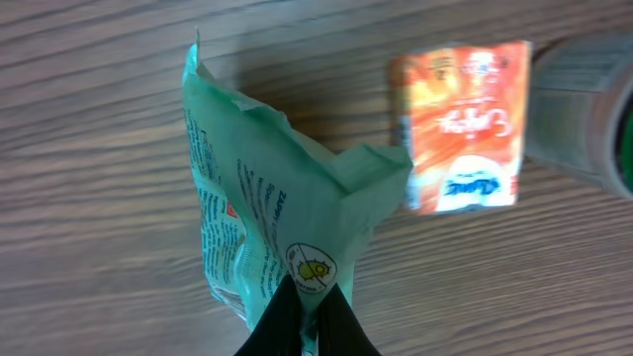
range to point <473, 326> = 214 millimeters
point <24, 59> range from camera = 142 millimeters
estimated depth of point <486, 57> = 129 millimeters
